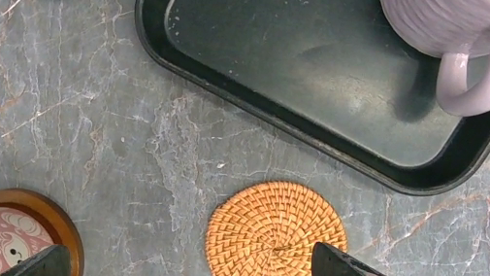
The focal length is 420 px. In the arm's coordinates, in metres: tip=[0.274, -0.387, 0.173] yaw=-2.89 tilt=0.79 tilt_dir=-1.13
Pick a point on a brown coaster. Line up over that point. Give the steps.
Brown coaster: pixel (277, 217)
Where the gripper would land: (229, 201)
Offset right in the image ≈ 0.034 m
Offset up in the image ≈ -0.011 m
Image right, in the arm's axes = (cos(yaw), sin(yaw)) = (cos(-2.89), sin(-2.89)) = (-0.969, -0.249)
Image up, in the arm's axes = (-sin(yaw), cos(yaw)) = (0.249, -0.969)
Move = offset right × image right + offset up × image up = 0.034 × (-0.969, -0.249) + (-0.011) × (0.249, -0.969) = (-0.036, 0.002) m
Target = tip + move = (0.274, -0.387) + (-0.036, 0.002) = (0.238, -0.385) m
Length of the move = √((-0.036)² + 0.002²) = 0.036 m
Lined up before the move (within 0.02 m)? 0.036 ≥ 0.02, so no
